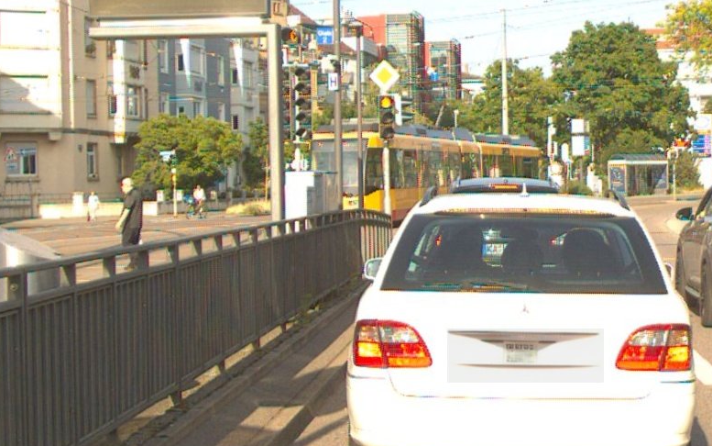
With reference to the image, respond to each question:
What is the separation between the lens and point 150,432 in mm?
7979

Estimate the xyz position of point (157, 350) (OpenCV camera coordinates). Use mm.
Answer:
(-1096, 672, 8511)

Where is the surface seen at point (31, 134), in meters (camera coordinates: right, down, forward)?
(-17.33, -4.58, 82.80)

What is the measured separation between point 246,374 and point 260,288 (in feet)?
5.03

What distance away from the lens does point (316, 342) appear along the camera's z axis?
1354cm

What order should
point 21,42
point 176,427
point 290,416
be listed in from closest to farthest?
point 176,427
point 290,416
point 21,42

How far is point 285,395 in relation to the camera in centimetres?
1008

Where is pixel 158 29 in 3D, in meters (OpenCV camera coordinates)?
(-1.81, -1.71, 14.07)

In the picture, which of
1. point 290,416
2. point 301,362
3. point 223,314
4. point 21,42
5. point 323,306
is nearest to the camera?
point 290,416

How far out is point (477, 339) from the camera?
6703 millimetres

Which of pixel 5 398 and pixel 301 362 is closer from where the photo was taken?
pixel 5 398

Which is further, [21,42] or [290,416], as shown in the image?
[21,42]

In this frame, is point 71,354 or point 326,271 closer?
point 71,354

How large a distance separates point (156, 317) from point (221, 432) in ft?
2.36

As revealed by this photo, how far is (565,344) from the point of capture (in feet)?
22.3

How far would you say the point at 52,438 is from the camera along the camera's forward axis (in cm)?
660

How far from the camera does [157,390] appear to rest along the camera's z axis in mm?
8469

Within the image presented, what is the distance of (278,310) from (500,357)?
598 cm

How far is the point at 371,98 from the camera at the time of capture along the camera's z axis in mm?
28261

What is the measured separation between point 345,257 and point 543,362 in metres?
11.4

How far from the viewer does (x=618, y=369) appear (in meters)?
6.71

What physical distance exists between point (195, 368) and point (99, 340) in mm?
2200

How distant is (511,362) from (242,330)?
4.51 m
